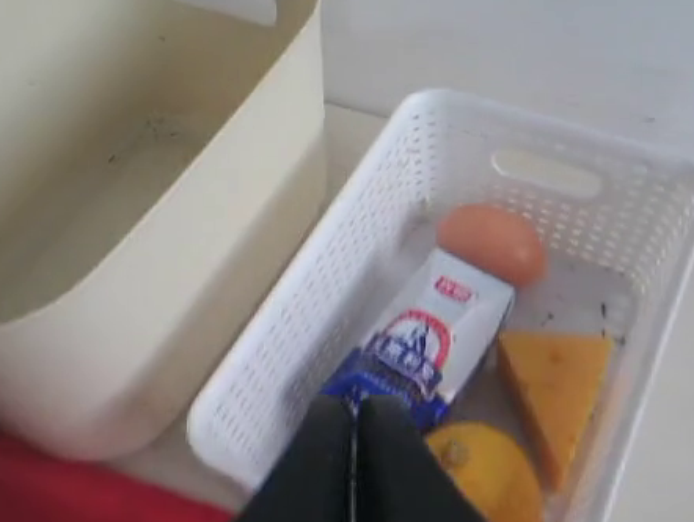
> in the picture how much farther away the spot at pixel x=657, y=488 is than the spot at pixel x=234, y=368
Measure in cm.
5.0 cm
> Please report the distance between the lens and the spot at pixel x=346, y=323. Measure in cm.
39.4 cm
> How far is the spot at pixel x=193, y=55 from me, looking through this camera in cm?
46.2 cm
> Is it the spot at pixel x=98, y=387 or the spot at pixel x=11, y=224 that's farther from the camera?
The spot at pixel x=11, y=224
> I'd like the distance from the camera to the spot at pixel x=451, y=252. Measure in cm.
38.7 cm
> From the spot at pixel x=657, y=488, how far is the spot at pixel x=346, y=323 in cm?
16.1 cm
